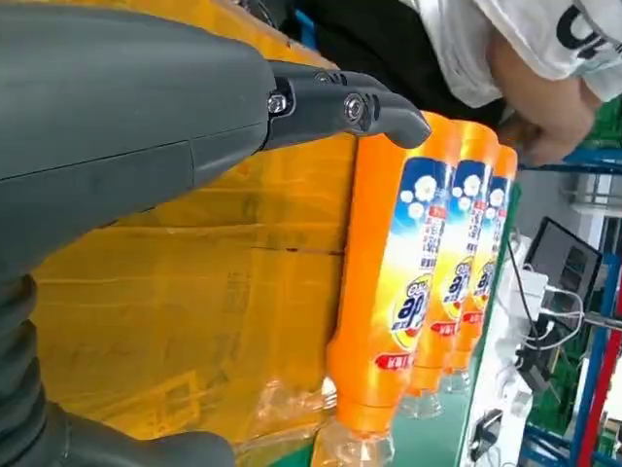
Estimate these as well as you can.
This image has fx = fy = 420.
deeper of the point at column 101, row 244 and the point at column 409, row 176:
The point at column 409, row 176.
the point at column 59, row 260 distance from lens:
20 cm.
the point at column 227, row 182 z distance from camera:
27 cm.
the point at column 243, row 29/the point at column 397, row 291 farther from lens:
The point at column 397, row 291.
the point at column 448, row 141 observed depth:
33 cm.
